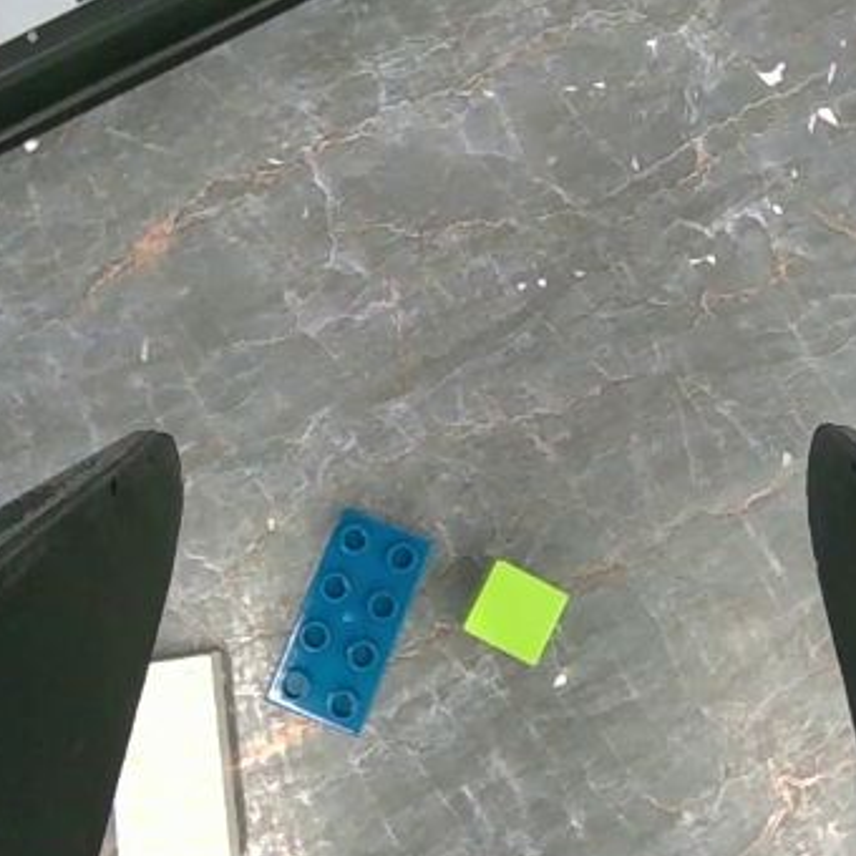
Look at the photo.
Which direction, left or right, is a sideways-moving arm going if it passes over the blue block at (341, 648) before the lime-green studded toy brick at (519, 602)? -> right
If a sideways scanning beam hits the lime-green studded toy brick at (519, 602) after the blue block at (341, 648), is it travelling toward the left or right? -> right
